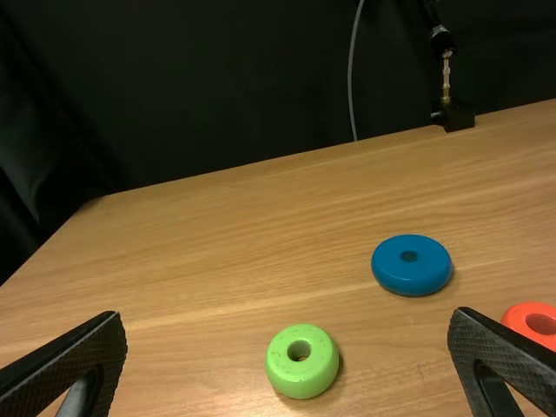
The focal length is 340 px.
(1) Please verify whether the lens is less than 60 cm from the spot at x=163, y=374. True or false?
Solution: True.
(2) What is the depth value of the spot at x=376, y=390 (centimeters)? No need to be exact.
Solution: Approximately 22 cm.
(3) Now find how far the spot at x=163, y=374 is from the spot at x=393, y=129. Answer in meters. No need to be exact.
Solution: Approximately 0.60 m.
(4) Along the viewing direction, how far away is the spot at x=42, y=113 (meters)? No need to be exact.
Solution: Approximately 0.56 m.
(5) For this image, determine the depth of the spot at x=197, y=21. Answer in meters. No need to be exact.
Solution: Approximately 0.59 m.
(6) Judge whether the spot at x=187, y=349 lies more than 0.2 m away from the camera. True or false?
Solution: True.
